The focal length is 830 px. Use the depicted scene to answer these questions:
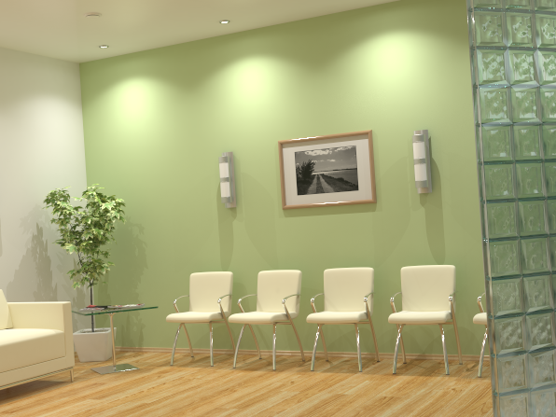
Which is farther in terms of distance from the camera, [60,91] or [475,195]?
[60,91]

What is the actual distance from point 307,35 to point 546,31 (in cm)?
393

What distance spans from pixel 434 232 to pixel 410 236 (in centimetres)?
23

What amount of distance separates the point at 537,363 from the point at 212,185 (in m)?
4.91

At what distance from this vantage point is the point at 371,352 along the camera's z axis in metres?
7.99

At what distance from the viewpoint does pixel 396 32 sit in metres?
7.83

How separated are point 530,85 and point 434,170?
3225mm

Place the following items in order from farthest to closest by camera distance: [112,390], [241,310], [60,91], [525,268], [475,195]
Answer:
1. [60,91]
2. [241,310]
3. [475,195]
4. [112,390]
5. [525,268]

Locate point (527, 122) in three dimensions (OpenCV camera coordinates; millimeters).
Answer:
(1316, -453, 4464)

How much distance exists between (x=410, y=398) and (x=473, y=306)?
169cm

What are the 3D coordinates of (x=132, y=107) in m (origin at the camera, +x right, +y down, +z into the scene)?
(-1.64, -1.13, 9.22)

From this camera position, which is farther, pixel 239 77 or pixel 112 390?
pixel 239 77

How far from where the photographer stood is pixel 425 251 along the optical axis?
7.74 m

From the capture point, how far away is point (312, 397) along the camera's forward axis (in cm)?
635

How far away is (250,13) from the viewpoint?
788 centimetres

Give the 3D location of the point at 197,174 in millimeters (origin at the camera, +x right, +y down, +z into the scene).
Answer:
(-867, -360, 8841)

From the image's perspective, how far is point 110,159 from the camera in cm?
936

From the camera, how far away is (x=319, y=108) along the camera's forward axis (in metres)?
8.20

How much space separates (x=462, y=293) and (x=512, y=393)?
3273 mm

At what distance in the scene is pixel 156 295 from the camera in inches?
359

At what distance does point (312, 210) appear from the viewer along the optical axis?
8.24 meters

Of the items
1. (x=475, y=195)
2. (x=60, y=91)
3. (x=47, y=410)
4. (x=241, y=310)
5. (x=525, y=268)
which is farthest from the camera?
(x=60, y=91)

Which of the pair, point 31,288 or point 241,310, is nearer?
point 241,310
